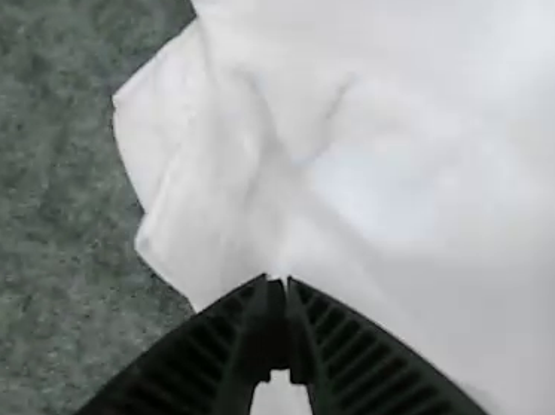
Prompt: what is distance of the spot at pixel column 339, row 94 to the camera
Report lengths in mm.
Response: About 129mm.

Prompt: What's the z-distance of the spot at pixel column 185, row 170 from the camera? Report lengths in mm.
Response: 135mm.

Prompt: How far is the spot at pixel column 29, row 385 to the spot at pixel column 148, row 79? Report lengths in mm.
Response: My estimate is 77mm.

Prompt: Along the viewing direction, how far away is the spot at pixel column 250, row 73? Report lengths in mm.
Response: 128mm from the camera.

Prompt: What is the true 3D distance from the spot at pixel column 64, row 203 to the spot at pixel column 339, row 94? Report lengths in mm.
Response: Roughly 60mm.

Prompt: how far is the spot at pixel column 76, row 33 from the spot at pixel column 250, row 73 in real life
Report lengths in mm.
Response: That's roughly 32mm.

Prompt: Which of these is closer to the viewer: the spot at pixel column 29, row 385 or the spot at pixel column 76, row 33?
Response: I'd say the spot at pixel column 76, row 33.

